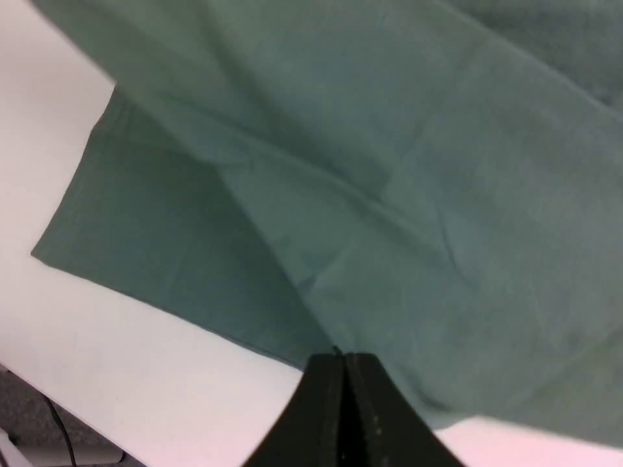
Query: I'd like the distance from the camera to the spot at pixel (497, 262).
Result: Approximately 35 cm
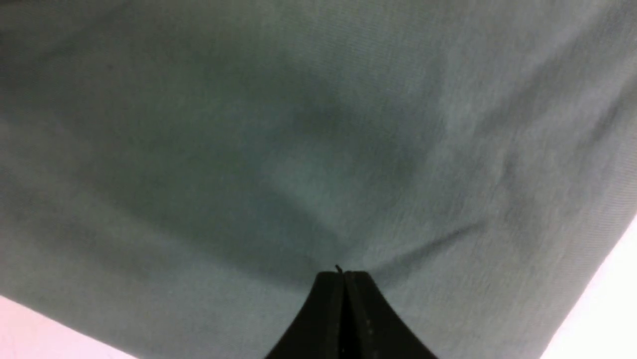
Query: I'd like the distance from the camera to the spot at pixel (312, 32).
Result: Approximately 14 cm
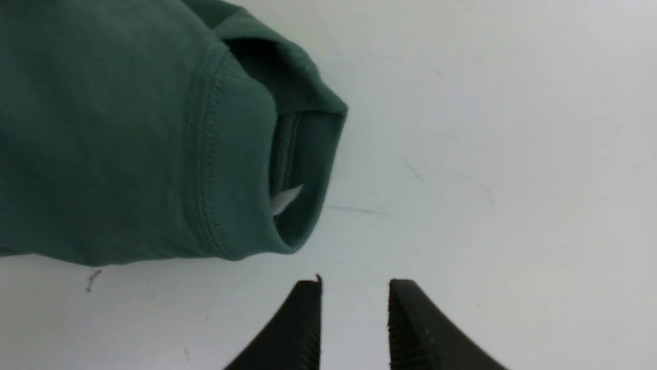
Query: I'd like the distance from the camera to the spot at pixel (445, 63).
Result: Approximately 20 cm
